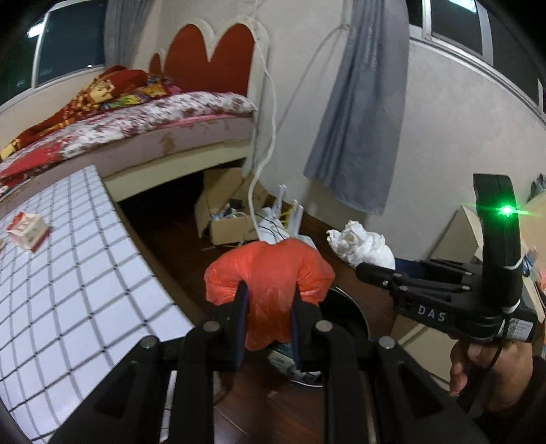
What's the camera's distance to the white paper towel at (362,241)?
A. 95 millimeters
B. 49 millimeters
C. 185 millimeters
C
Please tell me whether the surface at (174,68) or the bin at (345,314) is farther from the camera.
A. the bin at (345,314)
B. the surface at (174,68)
B
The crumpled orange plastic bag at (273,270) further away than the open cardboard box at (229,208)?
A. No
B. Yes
A
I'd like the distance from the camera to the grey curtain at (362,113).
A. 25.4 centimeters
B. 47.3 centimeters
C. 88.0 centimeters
B
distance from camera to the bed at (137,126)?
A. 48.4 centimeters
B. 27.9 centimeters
A
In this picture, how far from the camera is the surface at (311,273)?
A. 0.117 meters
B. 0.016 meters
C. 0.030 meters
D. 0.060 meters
A
